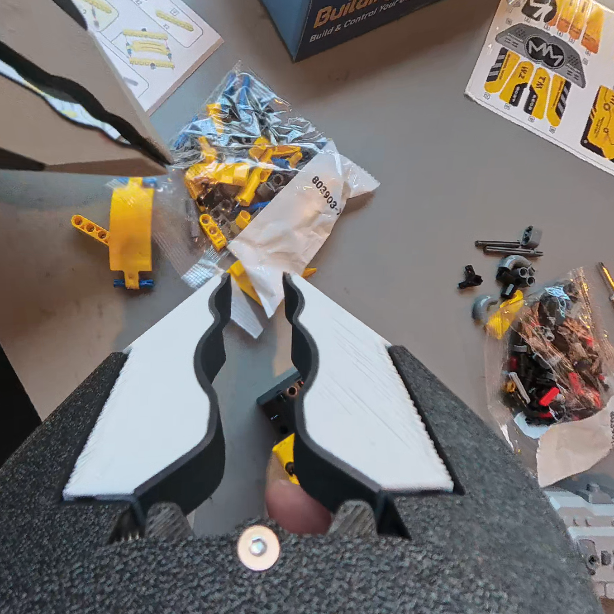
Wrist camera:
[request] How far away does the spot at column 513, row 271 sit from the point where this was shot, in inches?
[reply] 11.0
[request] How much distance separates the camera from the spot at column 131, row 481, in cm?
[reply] 6.0
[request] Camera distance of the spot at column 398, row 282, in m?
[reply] 0.263
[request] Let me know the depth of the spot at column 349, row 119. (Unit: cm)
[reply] 26.6
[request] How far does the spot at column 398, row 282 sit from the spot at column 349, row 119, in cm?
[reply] 12.0
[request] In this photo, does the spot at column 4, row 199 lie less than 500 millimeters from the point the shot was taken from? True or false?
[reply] true
